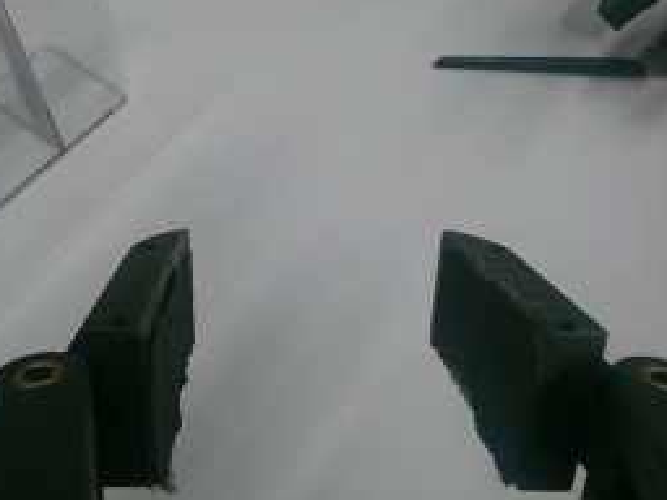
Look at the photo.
**Question:** Along the viewing direction, how far away is the point at (386, 384) in m?
**Answer:** 0.211

**Question:** Okay, the point at (618, 225) versus the point at (631, 368): which one's closer to the camera?
**Answer:** point at (631, 368)

**Question:** How far do you reckon the point at (452, 326) is from the point at (631, 368) in m?
**Answer:** 0.030

**Question:** What is the distance between the camera and the point at (45, 423) in m?
**Answer:** 0.057

**Question:** depth of the point at (540, 321)
Measure in m.
**Answer:** 0.076

**Question:** Tell me which of the point at (308, 412) and the point at (452, 326) is more distant from the lens.
**Answer:** point at (308, 412)

**Question:** How far is the point at (308, 412) from the point at (618, 225) in m?
**Answer:** 0.160

